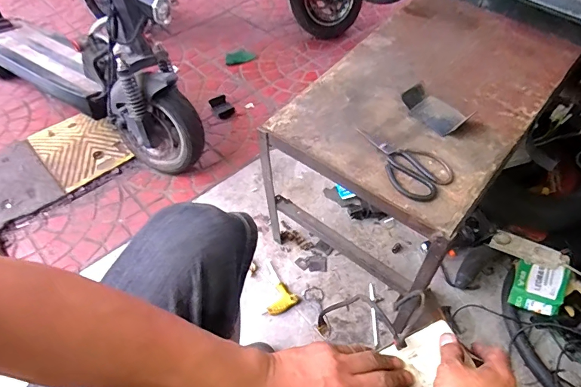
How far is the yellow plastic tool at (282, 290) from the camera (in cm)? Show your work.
Edges: (267, 262), (298, 302)
Real span parallel to the image plane ≈ 11.5 cm
Span in the image = √((298 − 267)² + (302 − 262)²) = 51 px
Focal length ≈ 400 px
Depth = focal length × real span / span in the image = 400 × 11.5 / 51 = 90.2 cm
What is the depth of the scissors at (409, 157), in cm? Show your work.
Edges: (358, 129), (452, 181)
Real span parallel to the image plane ≈ 16.5 cm
Span in the image = √((452 − 358)² + (181 − 129)²) = 107 px
Depth = focal length × real span / span in the image = 400 × 16.5 / 107 = 61.7 cm
